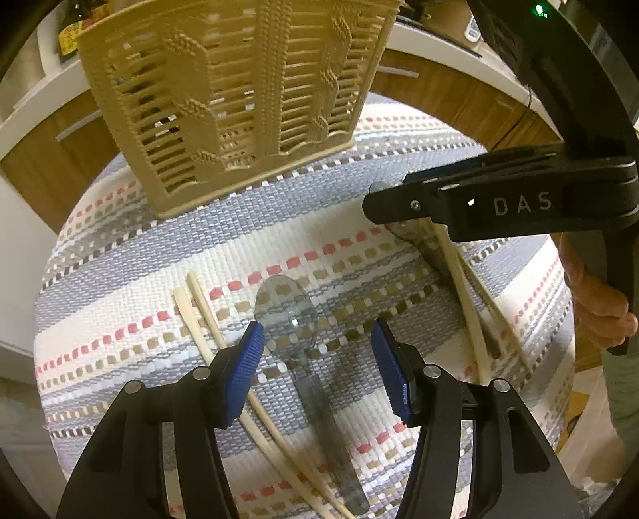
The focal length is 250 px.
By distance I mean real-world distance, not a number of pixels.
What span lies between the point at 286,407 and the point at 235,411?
0.060m

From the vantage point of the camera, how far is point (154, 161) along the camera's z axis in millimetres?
111

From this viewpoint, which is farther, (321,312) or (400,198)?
(321,312)

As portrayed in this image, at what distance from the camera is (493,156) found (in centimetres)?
11.7

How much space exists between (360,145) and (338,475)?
26.1 cm

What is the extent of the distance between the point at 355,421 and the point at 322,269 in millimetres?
97

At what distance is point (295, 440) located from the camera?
11.3cm

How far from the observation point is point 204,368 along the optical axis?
0.077 metres

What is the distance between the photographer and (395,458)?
114 millimetres

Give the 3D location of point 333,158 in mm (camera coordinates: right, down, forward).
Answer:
(12, -92, 198)

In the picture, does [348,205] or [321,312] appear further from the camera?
[348,205]

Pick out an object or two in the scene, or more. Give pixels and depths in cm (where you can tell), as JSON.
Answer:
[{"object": "striped woven mat", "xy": [132, 279], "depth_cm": 13.2}, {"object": "clear spoon", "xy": [289, 315]}]

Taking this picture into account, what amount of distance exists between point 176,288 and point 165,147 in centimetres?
8.6

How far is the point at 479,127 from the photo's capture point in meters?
0.551

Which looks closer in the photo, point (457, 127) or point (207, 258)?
point (207, 258)

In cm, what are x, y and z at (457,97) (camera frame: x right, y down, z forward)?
(33.5, -40.9, 42.3)

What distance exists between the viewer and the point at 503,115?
50.6 centimetres

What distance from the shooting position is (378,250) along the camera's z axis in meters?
0.168
